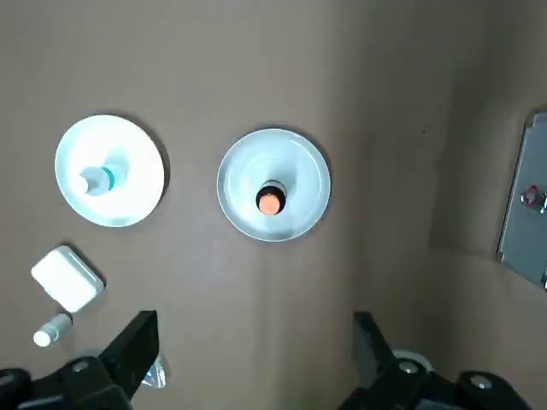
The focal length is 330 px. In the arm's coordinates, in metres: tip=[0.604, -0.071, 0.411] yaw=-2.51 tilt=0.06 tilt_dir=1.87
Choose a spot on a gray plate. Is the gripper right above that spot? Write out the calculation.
Gray plate: pixel (237, 214)
Going straight down, the gripper lands at: (277, 205)
Gap right in the image ~ -0.071 m
Gap up in the image ~ -0.032 m
Image right, in the arm's axes = (cos(yaw), sin(yaw)) = (cos(-2.51), sin(-2.51)) = (-0.807, -0.590)
Image up, in the arm's axes = (-sin(yaw), cos(yaw)) = (0.590, -0.807)
Move = gap right * image right + gap up * image up = -0.071 * (-0.807, -0.590) + (-0.032) * (0.590, -0.807) = (0.038, 0.068) m
New position = tip + move = (0.604, -0.071) + (0.038, 0.068) = (0.642, -0.003) m
Length of the move = sqrt(0.038**2 + 0.068**2) = 0.078 m
Lined up (within 0.02 m)? 0.078 >= 0.02, so no
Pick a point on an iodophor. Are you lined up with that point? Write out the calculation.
Iodophor: pixel (271, 202)
Going straight down, the gripper lands at: (277, 205)
Gap right in the image ~ -0.008 m
Gap up in the image ~ 0.004 m
Image right, in the arm's axes = (cos(yaw), sin(yaw)) = (cos(-2.51), sin(-2.51)) = (-0.807, -0.590)
Image up, in the arm's axes = (-sin(yaw), cos(yaw)) = (0.590, -0.807)
Move = gap right * image right + gap up * image up = -0.008 * (-0.807, -0.590) + 0.004 * (0.590, -0.807) = (0.009, 0.001) m
New position = tip + move = (0.604, -0.071) + (0.009, 0.001) = (0.613, -0.070) m
Length of the move = sqrt(0.009**2 + 0.001**2) = 0.009 m
Lined up (within 0.02 m)? 0.009 < 0.02, so yes
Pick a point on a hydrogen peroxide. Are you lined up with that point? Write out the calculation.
Hydrogen peroxide: pixel (97, 181)
Going straight down, the gripper lands at: (277, 205)
Gap right in the image ~ -0.277 m
Gap up in the image ~ 0.029 m
Image right, in the arm's axes = (cos(yaw), sin(yaw)) = (cos(-2.51), sin(-2.51)) = (-0.807, -0.590)
Image up, in the arm's axes = (-sin(yaw), cos(yaw)) = (0.590, -0.807)
Move = gap right * image right + gap up * image up = -0.277 * (-0.807, -0.590) + 0.029 * (0.590, -0.807) = (0.241, 0.140) m
New position = tip + move = (0.604, -0.071) + (0.241, 0.140) = (0.845, 0.069) m
Length of the move = sqrt(0.241**2 + 0.140**2) = 0.279 m
Lined up (within 0.02 m)? 0.279 >= 0.02, so no
